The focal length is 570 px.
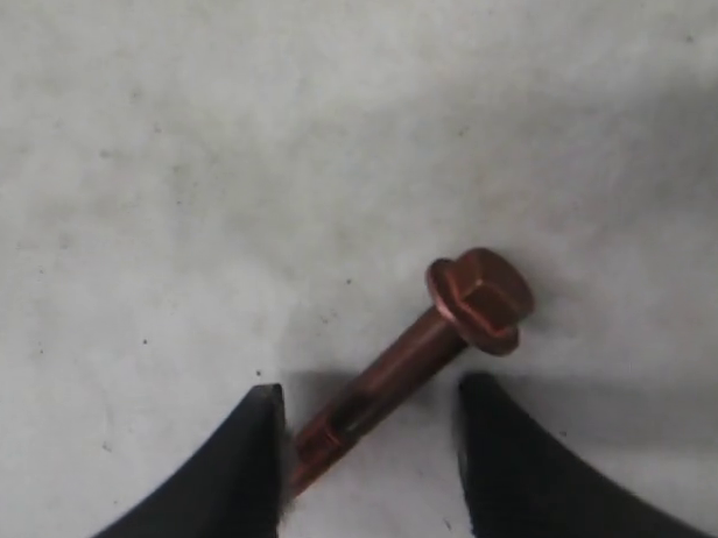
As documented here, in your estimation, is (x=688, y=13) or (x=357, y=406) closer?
(x=688, y=13)

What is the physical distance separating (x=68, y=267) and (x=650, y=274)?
0.124 m

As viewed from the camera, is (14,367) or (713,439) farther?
(14,367)

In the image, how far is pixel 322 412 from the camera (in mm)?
127

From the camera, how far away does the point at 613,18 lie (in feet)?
0.303

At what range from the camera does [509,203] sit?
0.106 metres

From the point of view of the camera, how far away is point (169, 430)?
0.470ft

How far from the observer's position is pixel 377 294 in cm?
11.8

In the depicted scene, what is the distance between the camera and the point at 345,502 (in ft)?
0.455

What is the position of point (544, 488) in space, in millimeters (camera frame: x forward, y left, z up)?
(75, -24, -28)

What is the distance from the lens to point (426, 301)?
0.116 meters

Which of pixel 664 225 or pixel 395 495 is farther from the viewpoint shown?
pixel 395 495

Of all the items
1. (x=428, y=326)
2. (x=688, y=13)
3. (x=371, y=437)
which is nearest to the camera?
(x=688, y=13)

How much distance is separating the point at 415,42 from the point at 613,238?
50mm

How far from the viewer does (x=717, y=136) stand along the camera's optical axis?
0.095 m

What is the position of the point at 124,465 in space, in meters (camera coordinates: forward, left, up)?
(0.151, 0.060, -0.050)

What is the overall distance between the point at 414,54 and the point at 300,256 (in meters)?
0.046

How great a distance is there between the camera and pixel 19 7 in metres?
0.115

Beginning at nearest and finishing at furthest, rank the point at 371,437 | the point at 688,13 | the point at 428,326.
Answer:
the point at 688,13 → the point at 428,326 → the point at 371,437

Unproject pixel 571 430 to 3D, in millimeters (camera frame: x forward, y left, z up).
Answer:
(119, -44, -33)
